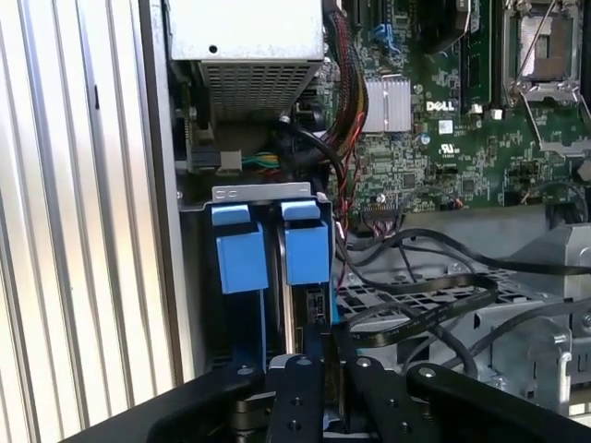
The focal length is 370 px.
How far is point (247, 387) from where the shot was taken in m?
0.088

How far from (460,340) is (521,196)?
154mm

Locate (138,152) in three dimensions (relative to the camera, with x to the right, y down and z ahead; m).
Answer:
(-0.127, -0.060, 0.295)

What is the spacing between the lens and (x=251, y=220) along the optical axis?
0.538 feet

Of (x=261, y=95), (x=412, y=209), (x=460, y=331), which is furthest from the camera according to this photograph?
(x=412, y=209)

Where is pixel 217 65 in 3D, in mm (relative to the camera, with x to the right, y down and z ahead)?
(-32, -66, 150)

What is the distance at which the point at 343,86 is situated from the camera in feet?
0.767

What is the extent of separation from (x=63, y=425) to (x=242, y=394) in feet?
1.007

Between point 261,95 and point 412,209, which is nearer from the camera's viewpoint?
point 261,95

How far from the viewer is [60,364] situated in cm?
29.6

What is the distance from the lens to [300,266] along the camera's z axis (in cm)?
16.9

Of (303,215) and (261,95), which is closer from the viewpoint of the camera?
(303,215)

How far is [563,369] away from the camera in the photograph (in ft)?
0.646

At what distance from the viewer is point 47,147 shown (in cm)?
28.0

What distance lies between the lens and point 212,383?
0.291ft

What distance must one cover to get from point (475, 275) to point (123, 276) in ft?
0.960

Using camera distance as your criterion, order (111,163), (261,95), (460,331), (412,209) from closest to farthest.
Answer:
(261,95) → (460,331) → (111,163) → (412,209)

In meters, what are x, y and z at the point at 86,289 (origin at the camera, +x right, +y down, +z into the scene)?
(-0.170, 0.051, 0.295)

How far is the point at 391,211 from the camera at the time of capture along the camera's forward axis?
318 millimetres

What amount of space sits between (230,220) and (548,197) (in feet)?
1.083

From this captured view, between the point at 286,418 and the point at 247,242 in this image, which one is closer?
the point at 286,418

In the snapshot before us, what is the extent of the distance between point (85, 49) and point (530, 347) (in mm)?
378

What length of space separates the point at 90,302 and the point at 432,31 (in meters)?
0.341
